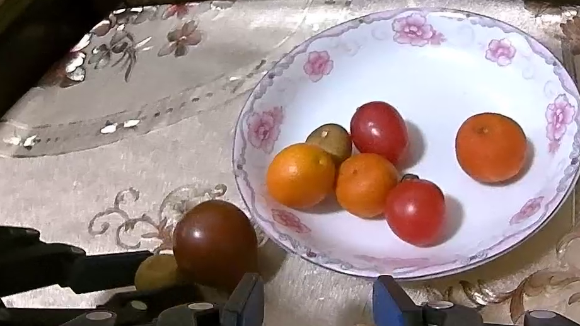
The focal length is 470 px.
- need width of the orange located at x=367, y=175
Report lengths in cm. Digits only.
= 2.5
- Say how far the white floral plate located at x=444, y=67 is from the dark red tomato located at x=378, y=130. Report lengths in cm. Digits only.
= 7.6
